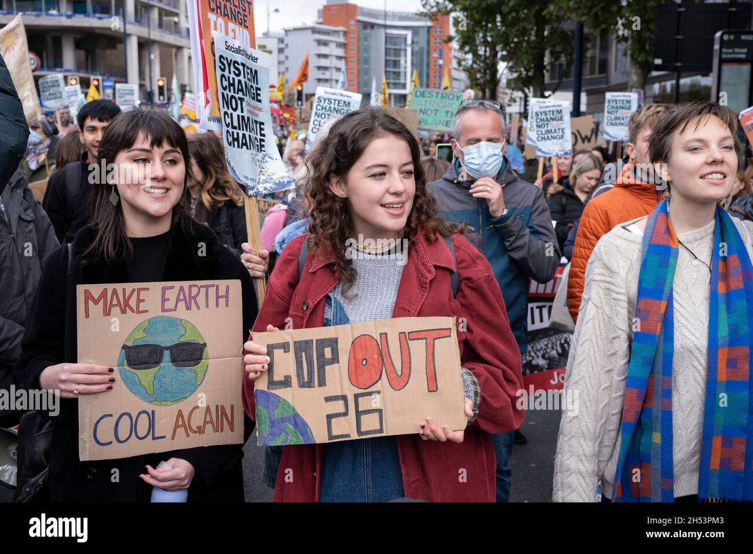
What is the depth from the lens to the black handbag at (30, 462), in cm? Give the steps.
Opposite edges: (36, 411), (28, 502)
Real span across the line of sight: about 34.7 cm
Apparent span = sqrt((36 - 28)^2 + (502 - 411)^2) = 91 px
Focal length: about 720 px
Distance = focal length * real span / apparent span = 720 * 34.7 / 91 = 274.5 cm
